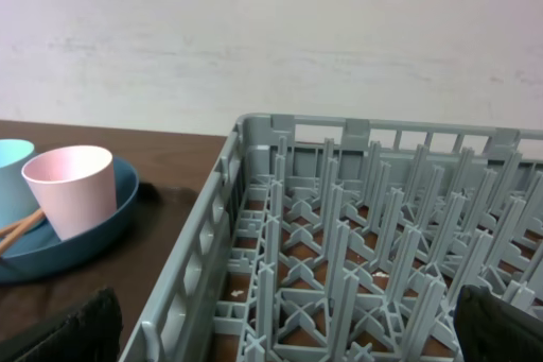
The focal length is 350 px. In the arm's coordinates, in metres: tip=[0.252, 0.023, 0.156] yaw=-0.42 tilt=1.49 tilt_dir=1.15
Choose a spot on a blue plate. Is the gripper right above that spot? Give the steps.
Blue plate: pixel (41, 255)
Where the gripper would land: below the picture
Error right in the picture ≈ -0.196 m
Error up in the picture ≈ 0.152 m
Picture right, in the arm's axes = (cos(yaw), sin(yaw)) = (cos(-0.42), sin(-0.42)) = (0.913, -0.408)
Picture up, in the arm's axes = (-sin(yaw), cos(yaw)) = (0.408, 0.913)
Move = error right × picture right + error up × picture up = -0.196 × (0.913, -0.408) + 0.152 × (0.408, 0.913) = (-0.117, 0.219) m
Target = tip + move = (0.252, 0.023) + (-0.117, 0.219) = (0.135, 0.242) m
Length of the move = √((-0.117)² + 0.219²) = 0.248 m
Lined up (within 0.02 m)? 0.248 ≥ 0.02, so no
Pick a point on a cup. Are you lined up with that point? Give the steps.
Cup: pixel (55, 171)
Where the gripper would land: below the picture
Error right in the picture ≈ -0.224 m
Error up in the picture ≈ 0.239 m
Picture right, in the arm's axes = (cos(yaw), sin(yaw)) = (cos(-0.42), sin(-0.42)) = (0.913, -0.408)
Picture up, in the arm's axes = (-sin(yaw), cos(yaw)) = (0.408, 0.913)
Move = error right × picture right + error up × picture up = -0.224 × (0.913, -0.408) + 0.239 × (0.408, 0.913) = (-0.107, 0.310) m
Target = tip + move = (0.252, 0.023) + (-0.107, 0.310) = (0.145, 0.333) m
Length of the move = √((-0.107)² + 0.310²) = 0.328 m
Lined up (within 0.02 m)? 0.328 ≥ 0.02, so no
